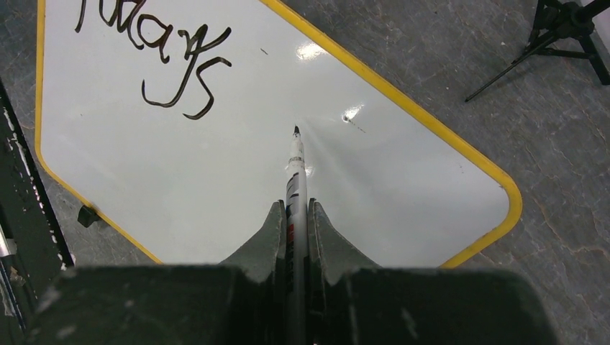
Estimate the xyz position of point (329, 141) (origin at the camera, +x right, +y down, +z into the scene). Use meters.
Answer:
(0.016, -0.020, 0.189)

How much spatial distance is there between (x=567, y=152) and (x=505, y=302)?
467 millimetres

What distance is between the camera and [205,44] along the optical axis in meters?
0.193

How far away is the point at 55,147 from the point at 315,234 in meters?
0.324

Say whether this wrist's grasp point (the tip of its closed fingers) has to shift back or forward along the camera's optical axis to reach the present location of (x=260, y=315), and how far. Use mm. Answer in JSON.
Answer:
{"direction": "back", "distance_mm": 101}

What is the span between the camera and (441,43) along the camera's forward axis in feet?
1.272

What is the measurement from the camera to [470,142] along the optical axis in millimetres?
377

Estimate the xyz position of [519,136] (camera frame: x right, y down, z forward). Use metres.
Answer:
(0.265, -0.047, 0.381)

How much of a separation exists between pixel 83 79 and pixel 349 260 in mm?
271

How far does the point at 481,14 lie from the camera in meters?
0.394

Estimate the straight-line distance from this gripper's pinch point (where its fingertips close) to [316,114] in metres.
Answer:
0.064

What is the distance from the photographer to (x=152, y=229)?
11.81 inches

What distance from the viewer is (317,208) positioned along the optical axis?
0.130 m

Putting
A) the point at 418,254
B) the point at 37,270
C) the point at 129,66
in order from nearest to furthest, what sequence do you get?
the point at 418,254 → the point at 129,66 → the point at 37,270

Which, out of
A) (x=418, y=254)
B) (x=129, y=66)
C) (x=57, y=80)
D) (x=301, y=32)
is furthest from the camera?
(x=57, y=80)

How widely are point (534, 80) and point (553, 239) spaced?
199 mm

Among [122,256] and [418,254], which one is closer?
[418,254]

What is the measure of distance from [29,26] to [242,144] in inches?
14.03

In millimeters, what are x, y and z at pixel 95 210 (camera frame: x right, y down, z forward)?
(-220, 38, 324)

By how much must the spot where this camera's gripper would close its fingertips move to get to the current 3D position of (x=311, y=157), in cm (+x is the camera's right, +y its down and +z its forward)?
(0.6, -2.7, 4.8)

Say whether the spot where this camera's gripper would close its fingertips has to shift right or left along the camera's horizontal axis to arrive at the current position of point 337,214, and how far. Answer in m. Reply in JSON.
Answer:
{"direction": "right", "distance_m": 0.024}

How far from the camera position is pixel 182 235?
286mm

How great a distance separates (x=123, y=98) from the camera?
0.786 ft

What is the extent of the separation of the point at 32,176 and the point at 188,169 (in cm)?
24.1

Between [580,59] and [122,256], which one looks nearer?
[122,256]

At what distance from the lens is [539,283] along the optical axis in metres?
0.364

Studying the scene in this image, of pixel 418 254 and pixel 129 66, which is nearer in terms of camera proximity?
pixel 418 254
